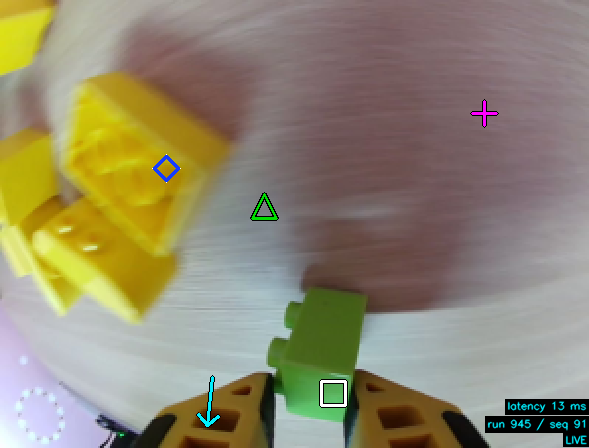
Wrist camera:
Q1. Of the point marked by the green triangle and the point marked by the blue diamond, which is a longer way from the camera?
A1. point marked by the green triangle

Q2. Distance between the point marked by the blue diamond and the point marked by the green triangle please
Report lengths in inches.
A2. 1.3

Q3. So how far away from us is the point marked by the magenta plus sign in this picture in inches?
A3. 2.4

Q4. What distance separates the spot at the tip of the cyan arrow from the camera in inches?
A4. 2.6

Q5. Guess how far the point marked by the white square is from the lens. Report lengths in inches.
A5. 2.9

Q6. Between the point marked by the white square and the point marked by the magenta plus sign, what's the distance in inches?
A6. 3.2

